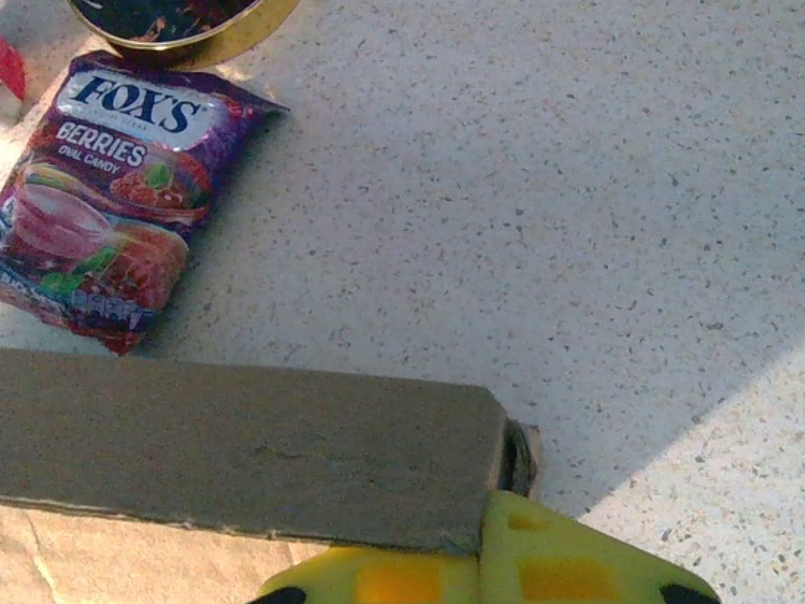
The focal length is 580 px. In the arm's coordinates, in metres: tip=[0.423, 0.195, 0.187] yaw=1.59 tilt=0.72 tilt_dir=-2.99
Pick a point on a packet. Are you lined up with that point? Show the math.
Packet: at (103, 199)
Where the gripper would land if lowered straight down: (523, 485)
Error right in the picture ≈ -0.203 m
Error up in the picture ≈ 0.138 m
Picture right, in the arm's axes = (cos(yaw), sin(yaw)) = (cos(1.59), sin(1.59)) = (-0.019, 1.000)
Picture up, in the arm's axes = (-sin(yaw), cos(yaw)) = (-1.000, -0.019)
Move = error right × picture right + error up × picture up = -0.203 × (-0.019, 1.000) + 0.138 × (-1.000, -0.019) = (-0.134, -0.206) m
New position = tip + move = (0.423, 0.195) + (-0.134, -0.206) = (0.289, -0.011) m
Length of the move = √((-0.134)² + (-0.206)²) = 0.246 m
Lined up (within 0.02 m)? 0.246 ≥ 0.02, so no
